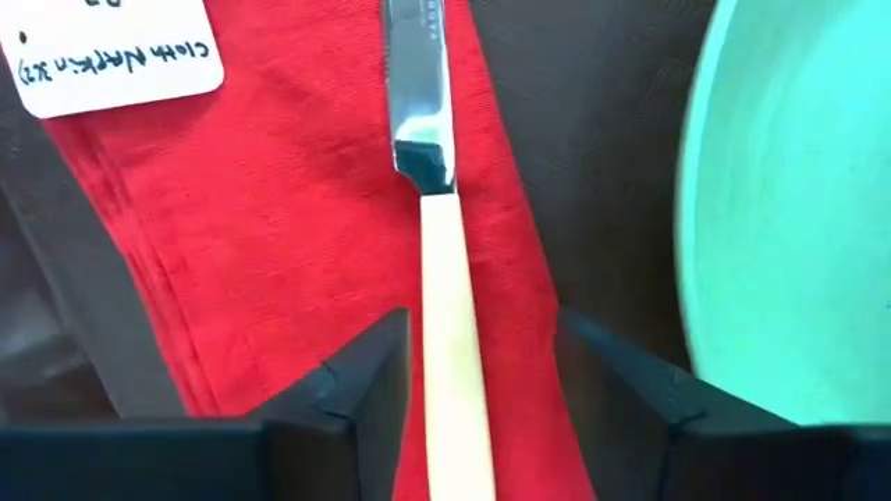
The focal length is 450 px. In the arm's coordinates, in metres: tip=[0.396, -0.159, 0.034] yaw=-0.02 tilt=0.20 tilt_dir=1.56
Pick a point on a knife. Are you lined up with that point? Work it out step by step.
Knife: pixel (444, 279)
Going straight down, the gripper lands at: (484, 309)
Error right in the image: about -0.011 m
Error up in the image: about 0.011 m
Image right, in the arm's axes = (cos(yaw), sin(yaw)) = (cos(-0.02), sin(-0.02)) = (1.000, -0.020)
Image up, in the arm's axes = (-sin(yaw), cos(yaw)) = (0.020, 1.000)
Move = error right * image right + error up * image up = -0.011 * (1.000, -0.020) + 0.011 * (0.020, 1.000) = (-0.011, 0.011) m
Goal = tip + move = (0.396, -0.159) + (-0.011, 0.011) = (0.385, -0.148) m
Distance to move = sqrt((-0.011)^2 + 0.011^2) = 0.016 m
Lined up (within 0.02 m)? 0.016 < 0.02, so yes
